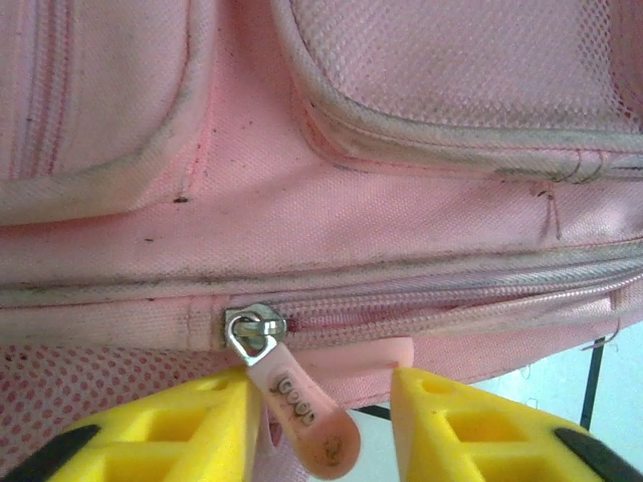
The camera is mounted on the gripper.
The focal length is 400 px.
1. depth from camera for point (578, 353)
Around 0.154 meters.
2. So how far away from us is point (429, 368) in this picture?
Around 0.106 meters.
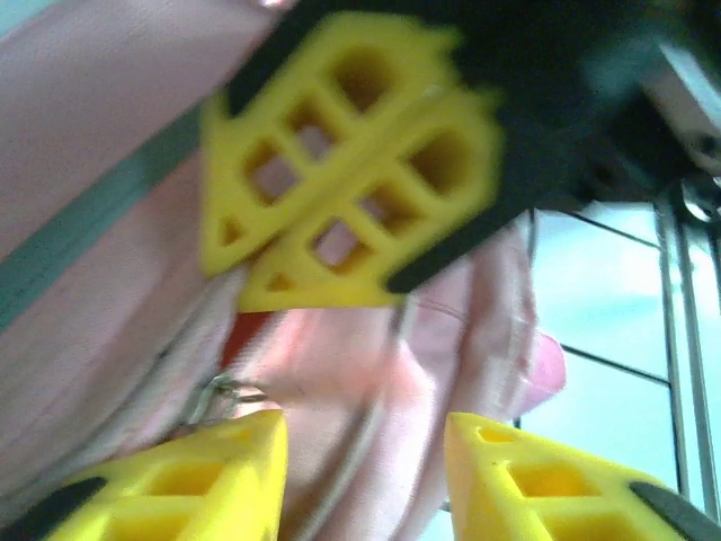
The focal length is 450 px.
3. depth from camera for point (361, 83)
Around 0.079 meters.
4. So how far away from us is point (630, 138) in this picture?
Around 0.092 meters.
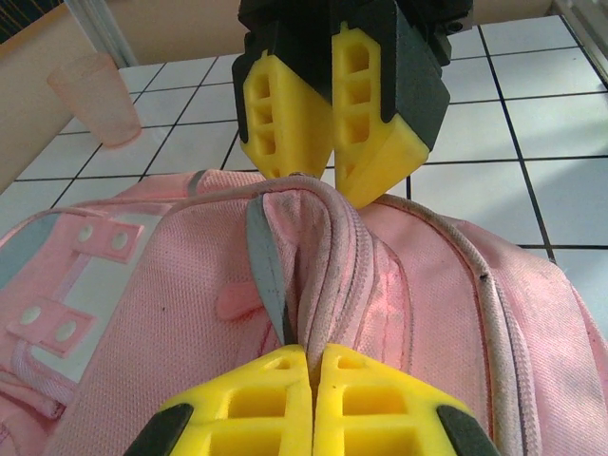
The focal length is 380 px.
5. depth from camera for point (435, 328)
Around 0.107 meters.
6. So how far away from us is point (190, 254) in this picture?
Around 0.167 meters.
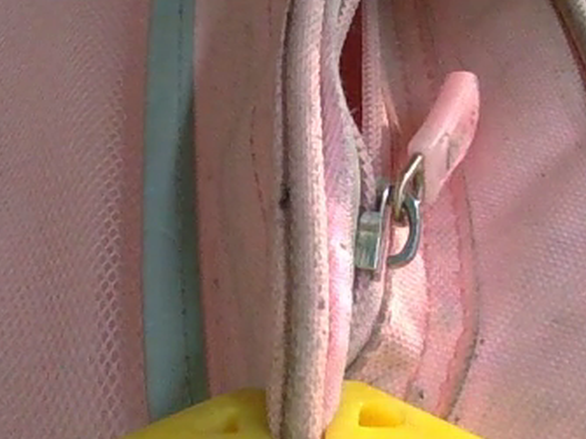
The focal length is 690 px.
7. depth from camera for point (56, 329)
Around 0.134 meters.
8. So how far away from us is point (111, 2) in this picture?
Around 0.163 meters.
